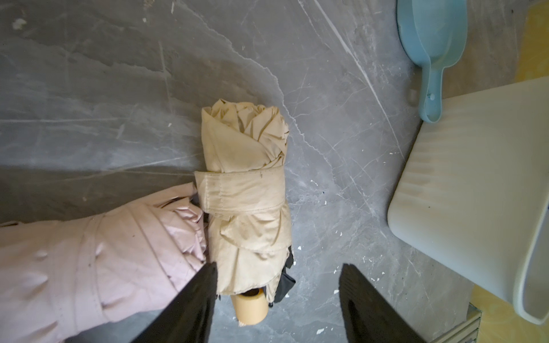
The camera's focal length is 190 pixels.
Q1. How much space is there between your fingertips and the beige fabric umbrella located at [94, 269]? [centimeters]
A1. 10.2

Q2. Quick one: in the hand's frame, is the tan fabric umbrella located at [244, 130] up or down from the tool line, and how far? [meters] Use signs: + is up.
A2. 0.050

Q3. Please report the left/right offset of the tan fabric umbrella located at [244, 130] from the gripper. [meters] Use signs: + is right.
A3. -0.021

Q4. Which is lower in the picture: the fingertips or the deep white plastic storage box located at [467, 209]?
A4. the fingertips

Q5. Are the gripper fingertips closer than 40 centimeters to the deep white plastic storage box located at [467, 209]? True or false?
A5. true

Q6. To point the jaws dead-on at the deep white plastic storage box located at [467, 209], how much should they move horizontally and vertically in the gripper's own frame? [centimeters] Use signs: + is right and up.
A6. (20.4, -4.1)

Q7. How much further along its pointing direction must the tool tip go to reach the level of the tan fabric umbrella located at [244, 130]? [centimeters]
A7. 6.5

